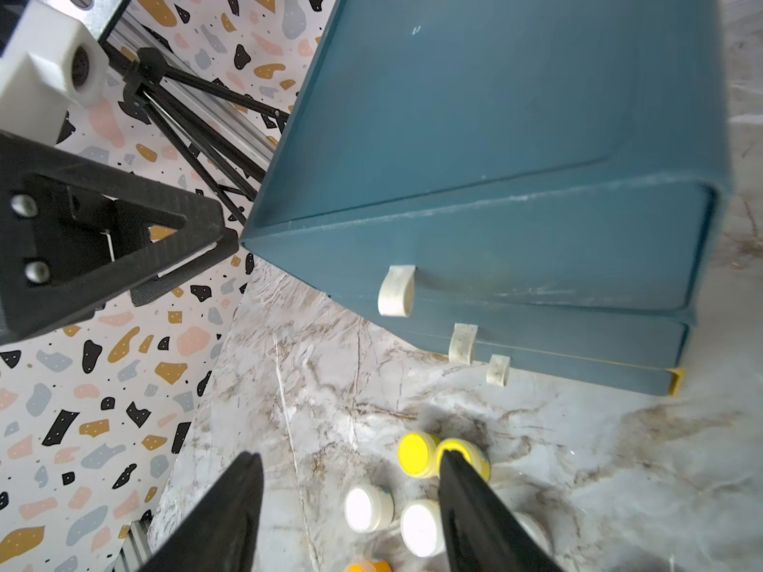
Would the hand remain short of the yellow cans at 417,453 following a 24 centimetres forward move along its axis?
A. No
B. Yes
A. No
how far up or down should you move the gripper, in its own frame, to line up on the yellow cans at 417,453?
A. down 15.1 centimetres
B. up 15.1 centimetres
A. down 15.1 centimetres
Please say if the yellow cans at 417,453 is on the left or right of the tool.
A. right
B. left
A. right
